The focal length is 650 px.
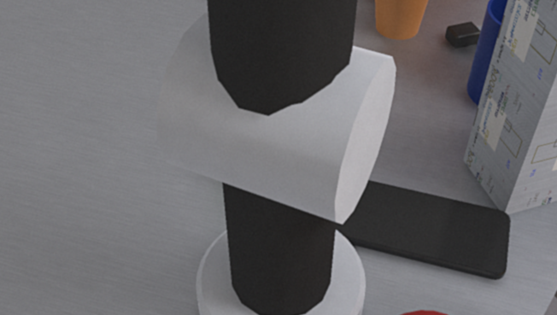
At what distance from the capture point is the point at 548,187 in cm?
54.8

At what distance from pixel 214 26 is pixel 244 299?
21.6 cm

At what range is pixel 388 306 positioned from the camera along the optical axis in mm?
497

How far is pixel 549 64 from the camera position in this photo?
1.481 ft

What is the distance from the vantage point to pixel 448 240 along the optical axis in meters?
0.530

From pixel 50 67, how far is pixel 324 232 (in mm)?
428

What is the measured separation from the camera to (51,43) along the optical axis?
0.734m

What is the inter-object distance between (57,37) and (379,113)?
501 millimetres

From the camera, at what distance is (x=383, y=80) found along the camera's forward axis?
0.339m

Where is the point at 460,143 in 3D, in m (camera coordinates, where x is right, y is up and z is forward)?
(0.175, 0.013, 0.620)

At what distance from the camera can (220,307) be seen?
457 mm

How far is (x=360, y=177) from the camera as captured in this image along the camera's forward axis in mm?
362

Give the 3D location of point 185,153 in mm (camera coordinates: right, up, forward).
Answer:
(-49, 2, 347)

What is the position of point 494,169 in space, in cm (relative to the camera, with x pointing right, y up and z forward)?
(18.5, -1.0, 55.5)

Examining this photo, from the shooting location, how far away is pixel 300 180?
1.056ft
